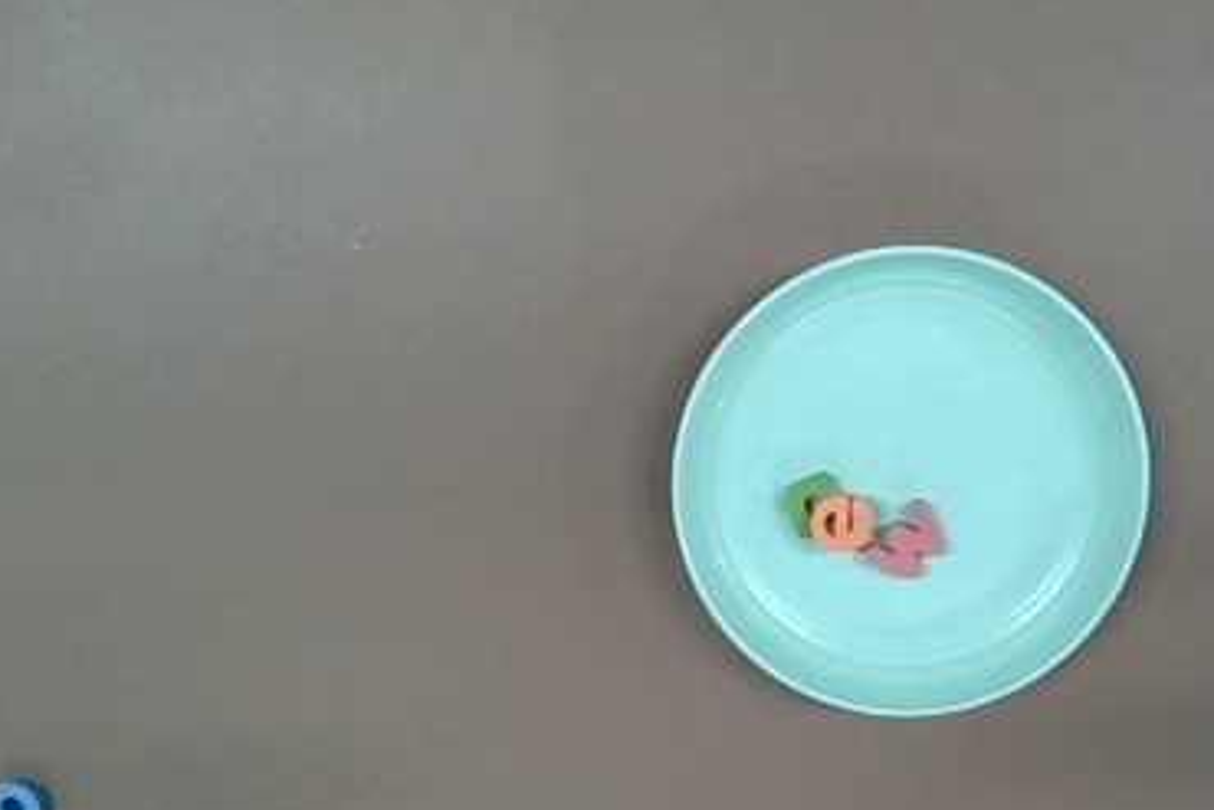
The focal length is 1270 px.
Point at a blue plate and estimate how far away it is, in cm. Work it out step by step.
Pixel: (930, 375)
Edges: (742, 650), (1081, 311)
Span in pixels = sqrt((1081 - 742)**2 + (650 - 311)**2) = 479 px
Actual span ~ 19.9 cm
Distance from the camera = focal length * actual span / span in pixels = 1270 * 19.9 / 479 = 52.8 cm
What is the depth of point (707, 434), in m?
0.53
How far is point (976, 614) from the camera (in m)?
0.56
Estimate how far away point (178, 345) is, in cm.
54.3
